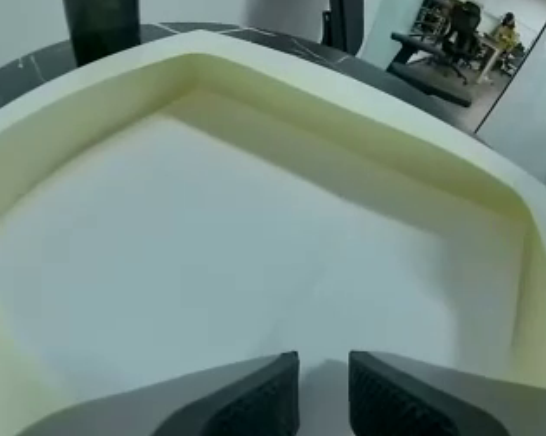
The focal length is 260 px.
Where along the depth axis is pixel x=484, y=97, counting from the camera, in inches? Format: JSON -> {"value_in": 93.0}
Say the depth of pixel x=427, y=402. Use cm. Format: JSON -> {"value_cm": 5.3}
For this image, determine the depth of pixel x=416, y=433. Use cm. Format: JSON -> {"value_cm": 5.4}
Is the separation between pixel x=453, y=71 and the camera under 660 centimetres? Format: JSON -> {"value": true}
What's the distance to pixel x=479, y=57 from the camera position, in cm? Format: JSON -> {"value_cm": 279.6}
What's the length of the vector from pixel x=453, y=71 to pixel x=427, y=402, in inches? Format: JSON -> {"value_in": 162.2}
